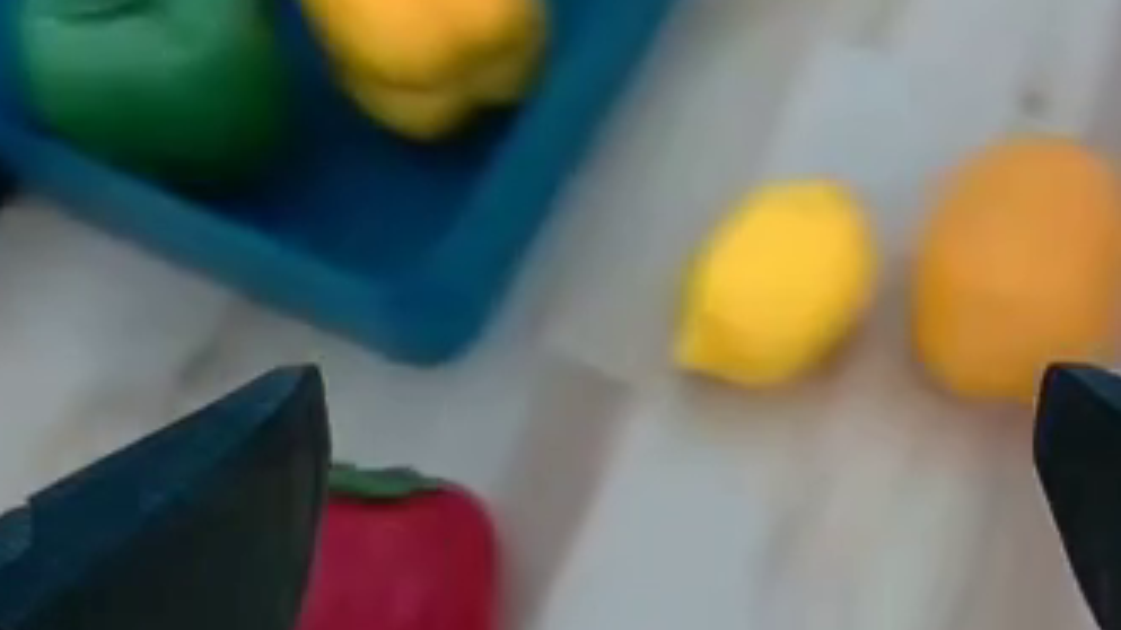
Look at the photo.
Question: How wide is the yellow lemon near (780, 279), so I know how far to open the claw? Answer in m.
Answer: Somewhere near 0.049m.

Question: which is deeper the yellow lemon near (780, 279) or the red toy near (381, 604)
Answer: The yellow lemon sits farther back.

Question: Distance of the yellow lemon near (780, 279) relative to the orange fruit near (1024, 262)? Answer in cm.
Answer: roughly 6.2cm

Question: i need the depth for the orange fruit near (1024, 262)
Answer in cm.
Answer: I'd estimate 27.9cm.

